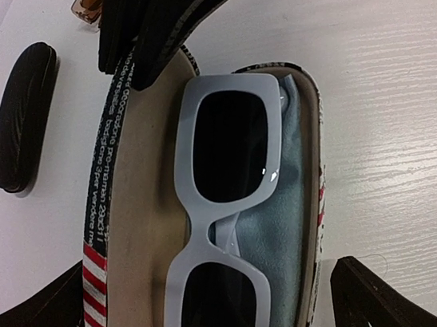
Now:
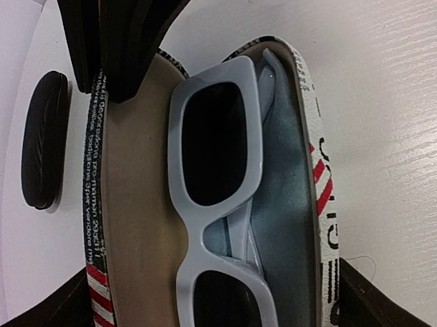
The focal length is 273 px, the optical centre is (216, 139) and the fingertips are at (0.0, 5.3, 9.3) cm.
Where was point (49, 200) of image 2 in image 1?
[23, 183]
